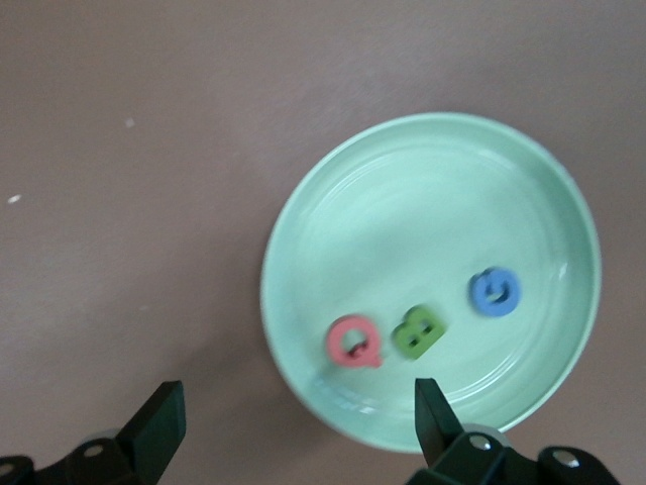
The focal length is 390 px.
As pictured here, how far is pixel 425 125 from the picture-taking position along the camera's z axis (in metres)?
0.217

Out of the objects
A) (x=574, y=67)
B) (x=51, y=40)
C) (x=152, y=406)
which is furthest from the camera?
(x=574, y=67)

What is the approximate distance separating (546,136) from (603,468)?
207 millimetres

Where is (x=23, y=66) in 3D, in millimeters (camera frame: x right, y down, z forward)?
(-171, -101, 220)

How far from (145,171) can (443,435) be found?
0.209m

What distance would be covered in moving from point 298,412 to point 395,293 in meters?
0.100

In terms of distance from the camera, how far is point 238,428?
0.830 feet

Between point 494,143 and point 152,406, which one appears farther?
point 494,143

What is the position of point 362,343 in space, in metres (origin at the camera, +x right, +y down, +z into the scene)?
(0.024, 0.062, 0.246)

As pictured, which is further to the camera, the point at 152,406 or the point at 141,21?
the point at 141,21

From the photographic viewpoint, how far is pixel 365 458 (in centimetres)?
26.1

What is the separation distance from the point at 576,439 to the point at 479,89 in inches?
9.67

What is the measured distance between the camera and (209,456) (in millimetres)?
254

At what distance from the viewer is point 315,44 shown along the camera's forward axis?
229 millimetres

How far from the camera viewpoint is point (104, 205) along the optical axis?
232mm

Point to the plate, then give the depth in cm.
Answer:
[404, 203], 23.9 cm

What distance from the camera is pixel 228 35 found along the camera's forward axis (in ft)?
0.738

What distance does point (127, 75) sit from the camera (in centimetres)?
22.4
